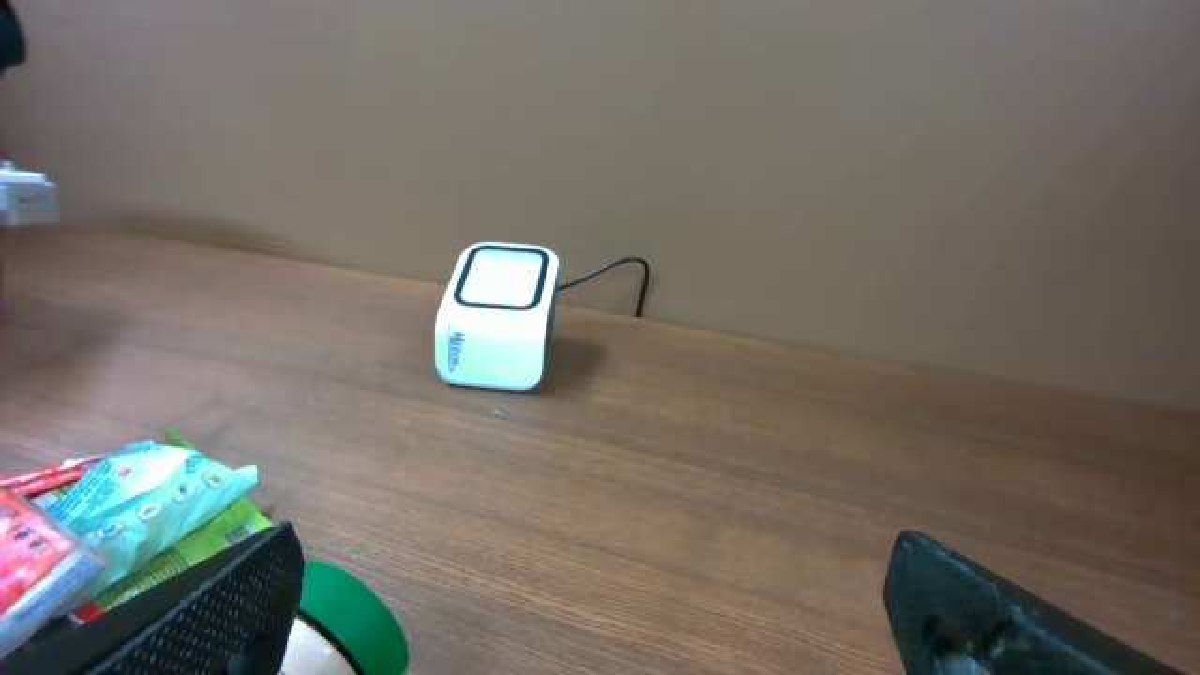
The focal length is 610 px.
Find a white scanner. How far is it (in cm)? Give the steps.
Location: (494, 325)
Edges: (438, 309), (552, 321)
Apparent size = √((552 − 438)² + (321 − 309)²) = 115 px
Real size ≈ 9.2 cm
Depth = focal length × real size / apparent size = 610 × 9.2 / 115 = 48.8 cm
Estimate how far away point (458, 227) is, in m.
0.671
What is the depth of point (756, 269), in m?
0.596
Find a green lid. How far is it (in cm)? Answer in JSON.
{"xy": [347, 610], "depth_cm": 22.9}
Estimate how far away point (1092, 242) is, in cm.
50.5
